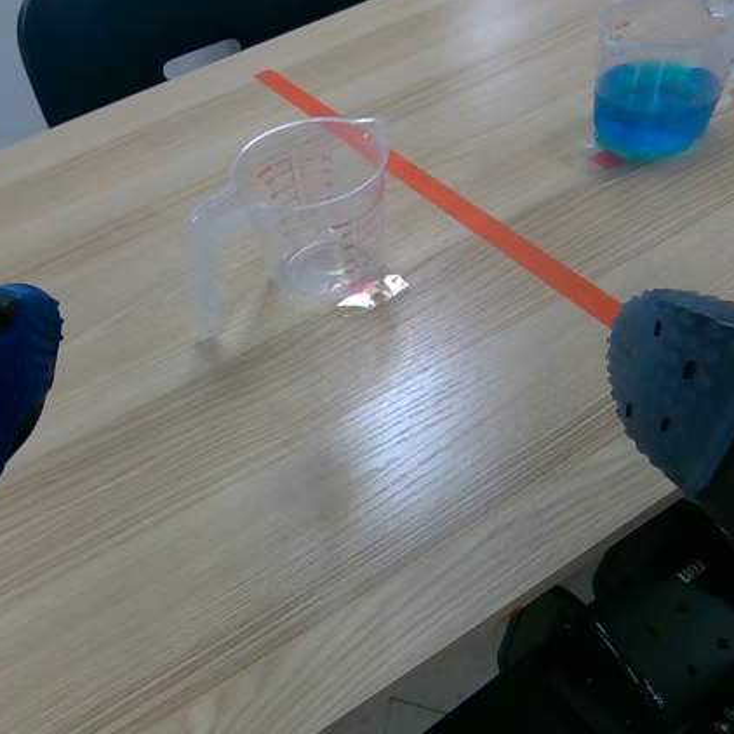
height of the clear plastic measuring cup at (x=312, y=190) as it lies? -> Approximately 8.7 centimetres
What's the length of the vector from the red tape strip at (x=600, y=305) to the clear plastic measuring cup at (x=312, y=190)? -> Approximately 19.0 centimetres
